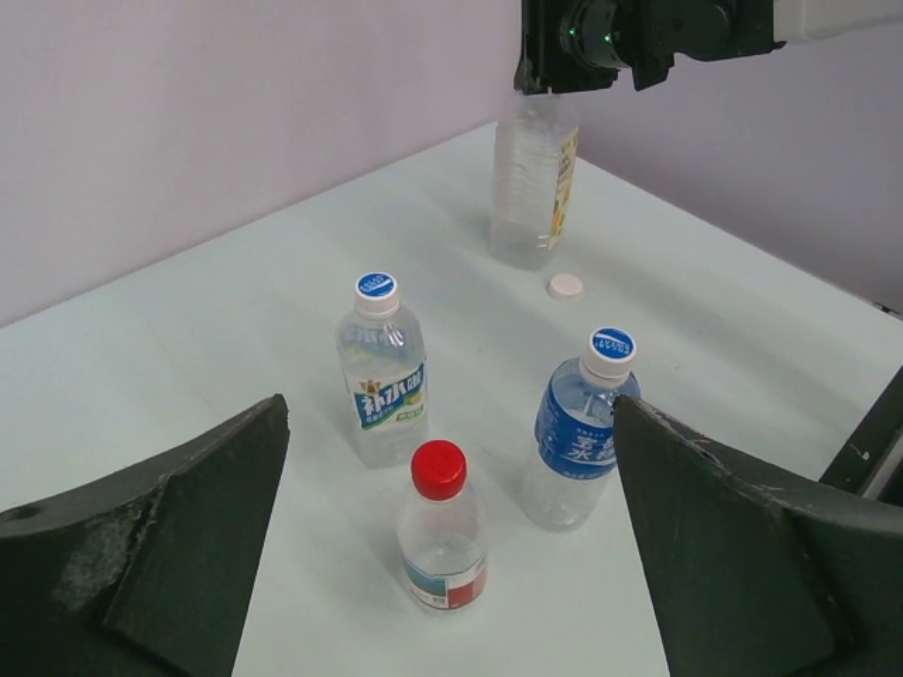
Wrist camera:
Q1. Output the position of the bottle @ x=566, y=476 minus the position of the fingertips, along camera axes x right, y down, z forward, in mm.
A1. (81, 78, 245)

